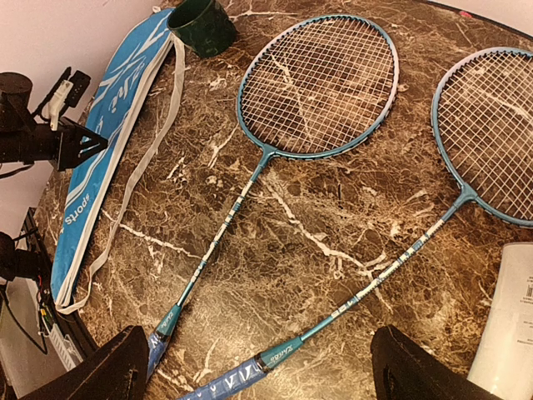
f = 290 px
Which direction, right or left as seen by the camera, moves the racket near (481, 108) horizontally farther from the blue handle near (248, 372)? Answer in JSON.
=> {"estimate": "right"}
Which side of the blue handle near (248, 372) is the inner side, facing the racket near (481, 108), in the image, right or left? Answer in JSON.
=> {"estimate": "right"}
